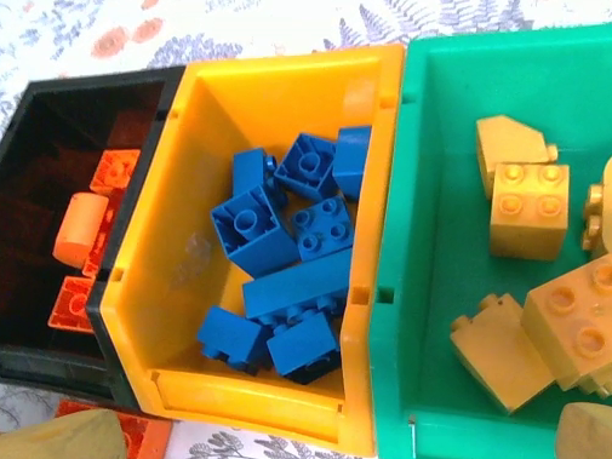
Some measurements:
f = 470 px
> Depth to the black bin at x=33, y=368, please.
roughly 26.4 centimetres
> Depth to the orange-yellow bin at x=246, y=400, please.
roughly 20.7 centimetres
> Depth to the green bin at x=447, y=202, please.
roughly 25.6 centimetres
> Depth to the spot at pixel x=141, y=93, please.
roughly 28.1 centimetres
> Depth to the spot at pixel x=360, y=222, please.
roughly 18.6 centimetres
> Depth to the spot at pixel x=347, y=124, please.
roughly 26.0 centimetres
